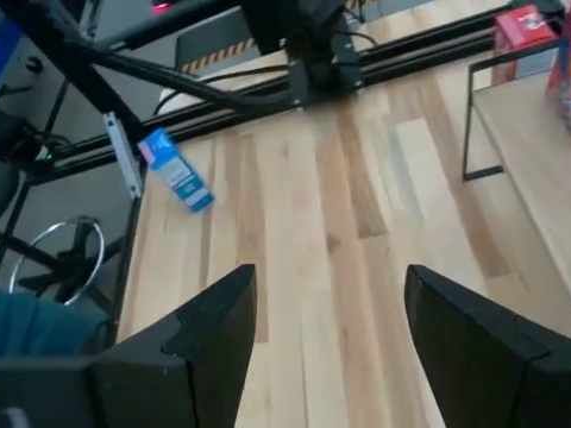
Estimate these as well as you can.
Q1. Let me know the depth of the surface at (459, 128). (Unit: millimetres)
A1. Approx. 555 mm

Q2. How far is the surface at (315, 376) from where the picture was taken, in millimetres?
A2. Approx. 439 mm

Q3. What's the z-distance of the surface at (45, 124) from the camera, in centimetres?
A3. Approx. 265.9 cm

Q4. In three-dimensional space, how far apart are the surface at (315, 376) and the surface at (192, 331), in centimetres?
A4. Approx. 41.1 cm

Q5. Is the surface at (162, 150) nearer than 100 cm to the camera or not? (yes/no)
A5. Yes

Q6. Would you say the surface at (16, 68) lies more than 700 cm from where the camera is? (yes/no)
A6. No

